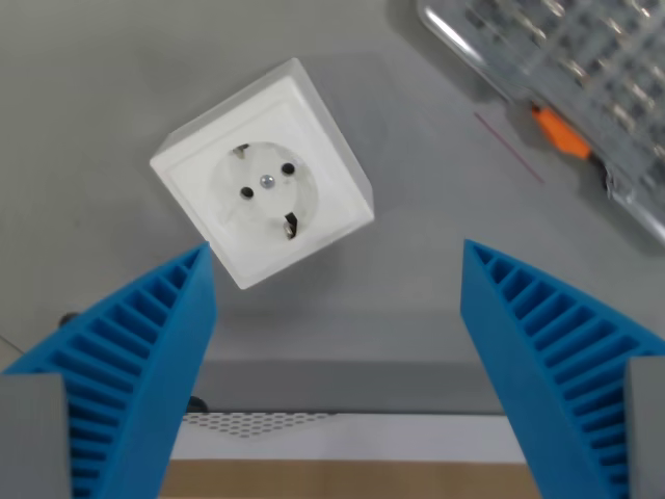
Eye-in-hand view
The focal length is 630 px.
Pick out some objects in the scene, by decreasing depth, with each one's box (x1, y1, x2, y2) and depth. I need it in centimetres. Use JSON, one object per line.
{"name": "orange plastic part", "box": [532, 107, 592, 159], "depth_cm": 25.1}
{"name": "white power socket", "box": [151, 59, 374, 289], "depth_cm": 24.4}
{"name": "gray metal tray", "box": [418, 0, 665, 244], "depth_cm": 24.3}

